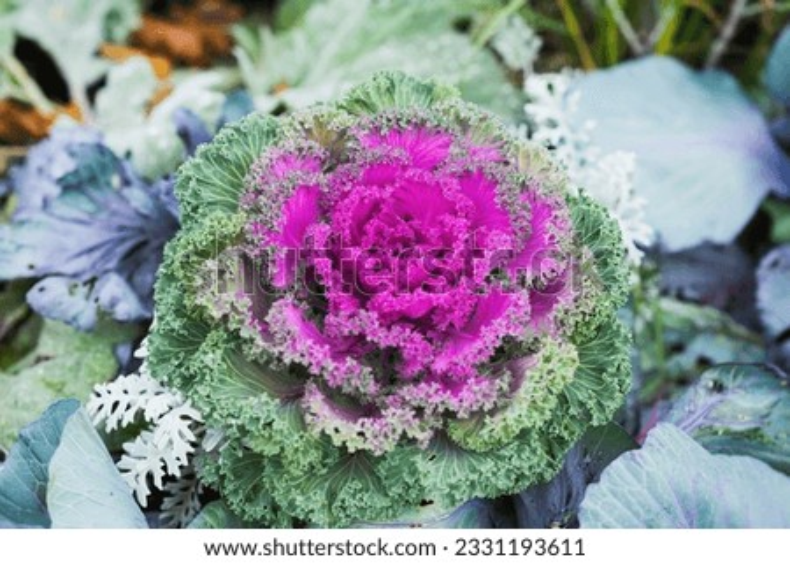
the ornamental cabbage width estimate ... 29cm
